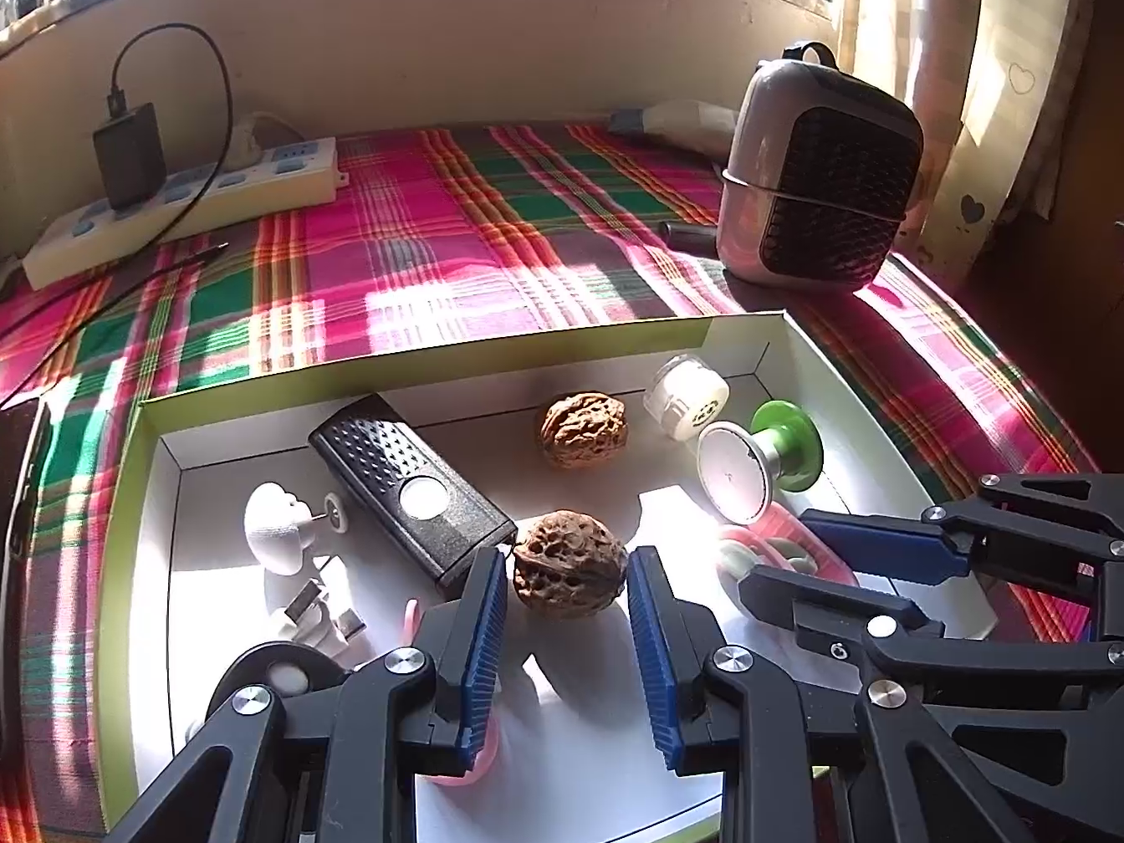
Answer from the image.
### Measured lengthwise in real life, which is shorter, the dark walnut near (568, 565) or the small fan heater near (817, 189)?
dark walnut

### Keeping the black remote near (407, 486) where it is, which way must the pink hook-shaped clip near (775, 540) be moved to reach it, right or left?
left

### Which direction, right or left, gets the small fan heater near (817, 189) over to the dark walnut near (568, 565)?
left

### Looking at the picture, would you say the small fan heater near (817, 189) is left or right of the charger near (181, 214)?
right

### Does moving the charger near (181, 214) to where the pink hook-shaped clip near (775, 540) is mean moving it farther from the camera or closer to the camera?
closer

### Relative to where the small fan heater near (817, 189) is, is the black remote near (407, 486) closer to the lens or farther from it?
closer

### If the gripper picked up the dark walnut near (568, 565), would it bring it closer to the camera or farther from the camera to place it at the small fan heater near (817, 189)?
farther

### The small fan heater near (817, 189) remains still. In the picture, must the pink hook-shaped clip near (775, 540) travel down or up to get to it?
up

